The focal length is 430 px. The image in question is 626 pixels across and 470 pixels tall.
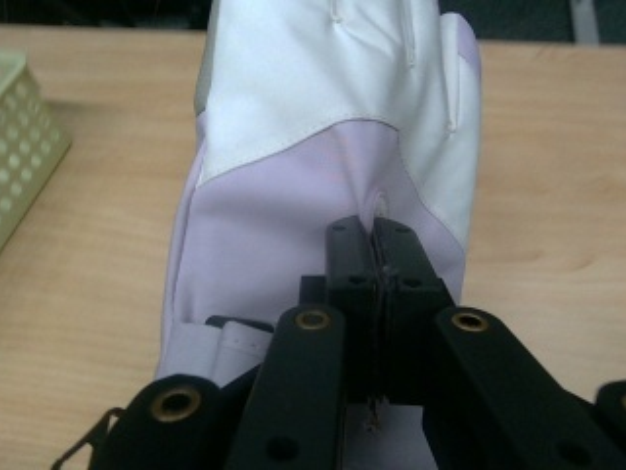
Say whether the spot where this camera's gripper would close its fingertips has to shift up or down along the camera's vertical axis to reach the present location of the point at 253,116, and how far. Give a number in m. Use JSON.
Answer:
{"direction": "up", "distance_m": 0.042}

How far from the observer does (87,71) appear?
0.451m

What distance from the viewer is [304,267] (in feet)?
0.414

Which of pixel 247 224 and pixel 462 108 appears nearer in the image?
pixel 247 224

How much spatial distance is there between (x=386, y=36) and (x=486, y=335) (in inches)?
4.60

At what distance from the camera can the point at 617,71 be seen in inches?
15.33

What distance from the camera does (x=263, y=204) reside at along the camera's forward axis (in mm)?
122

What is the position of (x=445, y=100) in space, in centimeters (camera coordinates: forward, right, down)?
(16.9, 5.3, -5.4)

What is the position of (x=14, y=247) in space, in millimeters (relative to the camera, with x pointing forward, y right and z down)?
(331, -229, 10)

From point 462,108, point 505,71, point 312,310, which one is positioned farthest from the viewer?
point 505,71

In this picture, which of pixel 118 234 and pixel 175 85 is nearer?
pixel 118 234

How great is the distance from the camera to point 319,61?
0.131 metres

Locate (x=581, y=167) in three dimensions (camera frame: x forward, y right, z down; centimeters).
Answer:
(33.1, 21.4, -5.4)

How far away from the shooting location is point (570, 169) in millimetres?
330

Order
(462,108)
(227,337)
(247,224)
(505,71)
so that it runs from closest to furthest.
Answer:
(227,337), (247,224), (462,108), (505,71)

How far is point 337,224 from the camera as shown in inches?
4.45

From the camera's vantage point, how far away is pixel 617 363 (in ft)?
0.812

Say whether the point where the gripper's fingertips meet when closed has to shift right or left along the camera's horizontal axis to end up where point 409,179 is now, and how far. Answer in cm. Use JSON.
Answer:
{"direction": "right", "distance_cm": 2.3}

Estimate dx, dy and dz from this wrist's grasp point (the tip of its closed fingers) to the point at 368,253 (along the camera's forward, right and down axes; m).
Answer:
(-0.019, 0.000, -0.002)

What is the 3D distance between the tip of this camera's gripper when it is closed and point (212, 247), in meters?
0.043

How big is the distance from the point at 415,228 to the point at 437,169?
27mm

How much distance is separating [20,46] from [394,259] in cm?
57.1

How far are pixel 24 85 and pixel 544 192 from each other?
407mm

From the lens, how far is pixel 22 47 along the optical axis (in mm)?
483

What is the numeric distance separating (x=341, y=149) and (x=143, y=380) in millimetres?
217

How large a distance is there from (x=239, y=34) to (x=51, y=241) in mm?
274

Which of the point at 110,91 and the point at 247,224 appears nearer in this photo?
the point at 247,224
